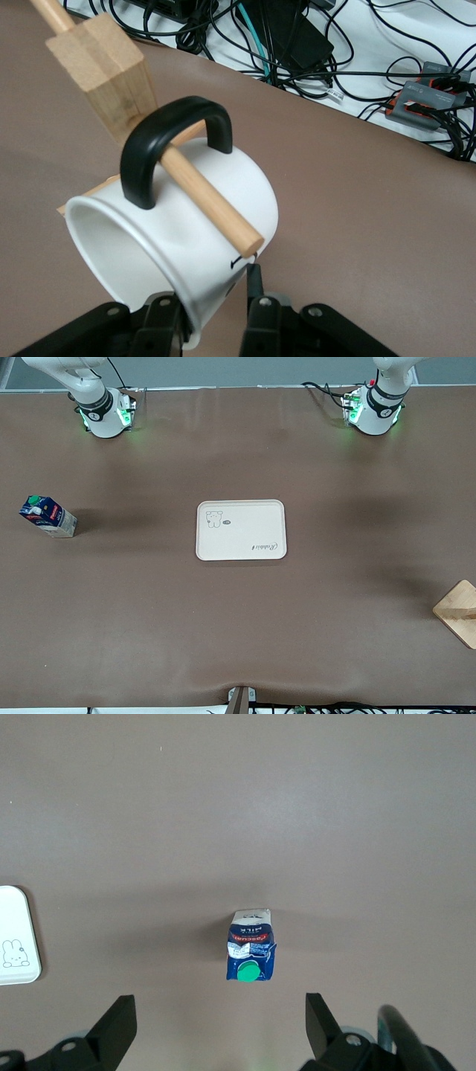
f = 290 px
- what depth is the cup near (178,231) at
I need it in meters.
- 0.120 metres.
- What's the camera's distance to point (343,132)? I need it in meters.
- 0.499 metres.
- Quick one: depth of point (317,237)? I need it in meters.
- 0.444 metres.
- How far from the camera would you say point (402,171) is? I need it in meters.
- 0.495 metres.
